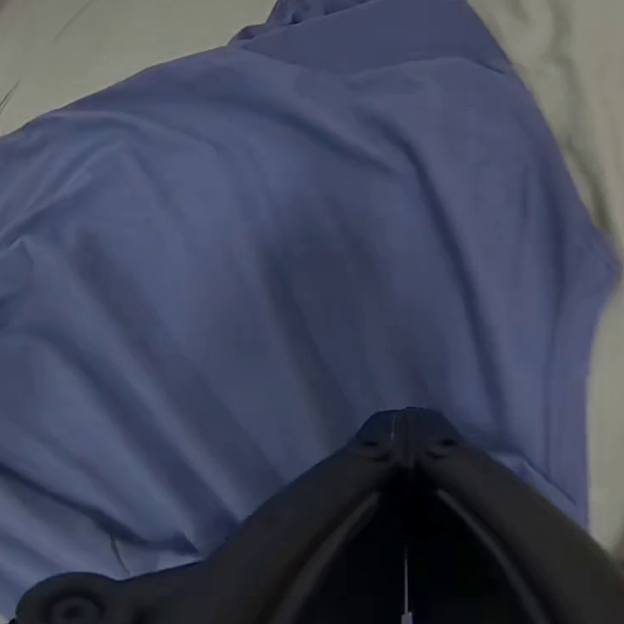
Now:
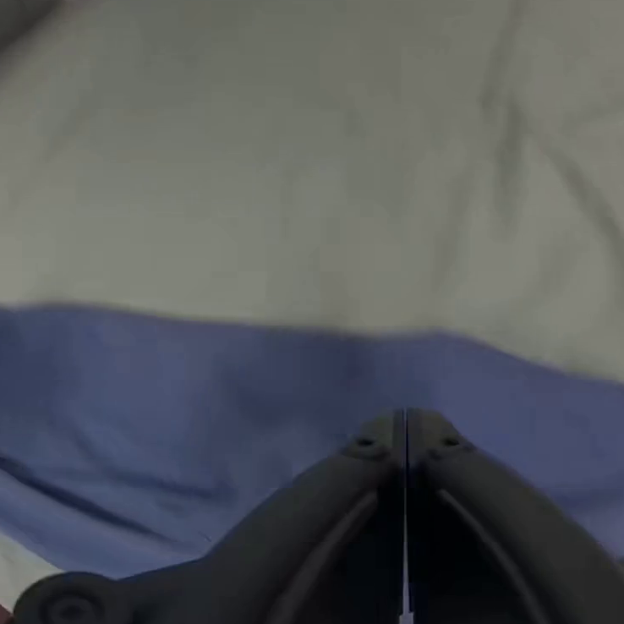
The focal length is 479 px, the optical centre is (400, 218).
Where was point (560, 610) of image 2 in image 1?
on the gripper
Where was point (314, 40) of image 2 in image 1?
out of view
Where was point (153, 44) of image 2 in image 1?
[72, 20]
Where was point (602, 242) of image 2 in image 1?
[573, 170]
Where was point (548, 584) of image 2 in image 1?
on the gripper
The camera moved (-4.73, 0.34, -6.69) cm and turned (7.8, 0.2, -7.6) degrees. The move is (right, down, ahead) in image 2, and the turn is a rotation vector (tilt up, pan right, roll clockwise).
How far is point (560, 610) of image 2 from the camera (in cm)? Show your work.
In image 1: it moves with the camera, so can't triangulate
Depth by eye ≈ 4.2 cm
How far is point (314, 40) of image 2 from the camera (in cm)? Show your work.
In image 1: out of view, so can't triangulate
Depth by eye ≈ 54.1 cm
